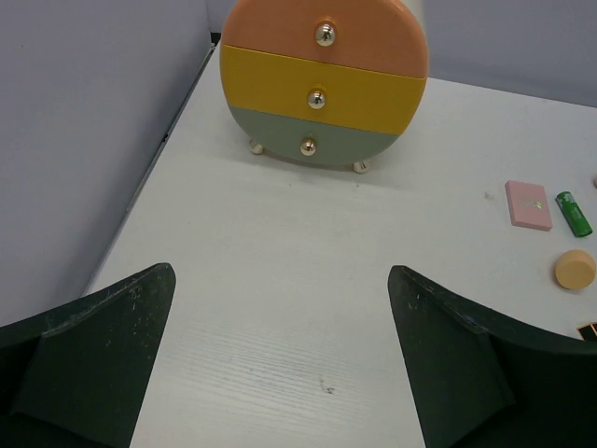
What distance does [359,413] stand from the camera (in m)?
0.366

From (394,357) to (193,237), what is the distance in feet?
0.912

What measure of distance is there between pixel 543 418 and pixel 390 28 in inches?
14.06

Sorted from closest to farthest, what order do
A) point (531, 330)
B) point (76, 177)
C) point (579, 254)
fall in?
point (531, 330) < point (76, 177) < point (579, 254)

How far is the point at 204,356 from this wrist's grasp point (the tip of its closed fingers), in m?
0.282

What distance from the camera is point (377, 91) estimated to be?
1.287 ft

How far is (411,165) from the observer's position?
1.786ft

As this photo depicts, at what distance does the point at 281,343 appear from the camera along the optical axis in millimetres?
400

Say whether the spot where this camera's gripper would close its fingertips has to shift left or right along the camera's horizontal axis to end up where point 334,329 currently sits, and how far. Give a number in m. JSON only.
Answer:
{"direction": "right", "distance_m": 0.050}

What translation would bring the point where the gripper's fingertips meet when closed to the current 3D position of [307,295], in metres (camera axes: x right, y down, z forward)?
(0.020, 0.060, 0.281)

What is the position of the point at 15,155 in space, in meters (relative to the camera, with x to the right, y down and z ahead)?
(-0.249, -0.066, 0.321)

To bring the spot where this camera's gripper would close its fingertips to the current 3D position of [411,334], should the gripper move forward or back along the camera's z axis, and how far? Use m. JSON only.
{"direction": "back", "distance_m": 0.028}

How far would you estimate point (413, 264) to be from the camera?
0.458 metres

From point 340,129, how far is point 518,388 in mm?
412

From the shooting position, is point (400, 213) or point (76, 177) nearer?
point (76, 177)

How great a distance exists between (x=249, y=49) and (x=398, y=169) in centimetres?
27.6

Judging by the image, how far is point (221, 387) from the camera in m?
0.372

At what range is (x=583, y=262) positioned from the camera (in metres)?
0.430

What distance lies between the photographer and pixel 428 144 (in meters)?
0.570

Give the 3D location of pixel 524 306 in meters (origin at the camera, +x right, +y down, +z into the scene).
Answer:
(0.278, 0.093, 0.436)

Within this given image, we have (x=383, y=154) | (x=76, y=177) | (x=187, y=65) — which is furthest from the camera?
(x=187, y=65)

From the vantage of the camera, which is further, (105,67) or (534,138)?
(534,138)

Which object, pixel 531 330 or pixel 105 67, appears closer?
pixel 531 330

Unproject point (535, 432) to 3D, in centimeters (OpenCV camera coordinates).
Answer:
(4.3, 3.6, 6.4)

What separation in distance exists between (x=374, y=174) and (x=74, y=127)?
0.383m

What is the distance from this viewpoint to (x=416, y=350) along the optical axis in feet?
0.385

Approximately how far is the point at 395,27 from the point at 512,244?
32.0 cm
